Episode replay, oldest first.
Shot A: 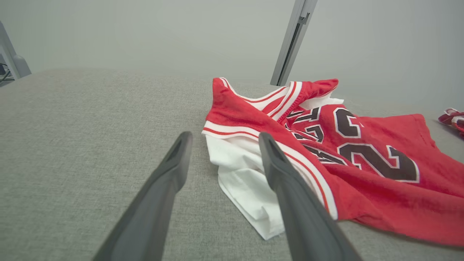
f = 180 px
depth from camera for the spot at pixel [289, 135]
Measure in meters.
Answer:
0.18 meters
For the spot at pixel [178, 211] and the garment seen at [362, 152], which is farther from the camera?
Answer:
The garment seen at [362, 152]
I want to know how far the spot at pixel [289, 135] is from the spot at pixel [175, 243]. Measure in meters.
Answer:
0.14 meters
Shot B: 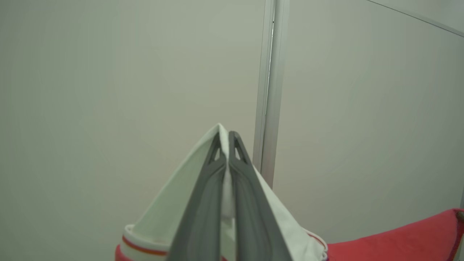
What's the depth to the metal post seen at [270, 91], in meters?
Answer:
0.51 meters
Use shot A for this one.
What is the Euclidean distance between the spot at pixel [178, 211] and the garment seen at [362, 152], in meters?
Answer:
0.21 meters
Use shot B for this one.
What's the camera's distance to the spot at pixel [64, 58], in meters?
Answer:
0.36 meters
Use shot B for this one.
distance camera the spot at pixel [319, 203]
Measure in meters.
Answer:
0.56 meters
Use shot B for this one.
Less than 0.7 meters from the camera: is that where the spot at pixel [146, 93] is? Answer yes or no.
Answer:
Yes
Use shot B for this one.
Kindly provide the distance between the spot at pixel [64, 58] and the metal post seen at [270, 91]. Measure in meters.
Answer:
0.49 meters
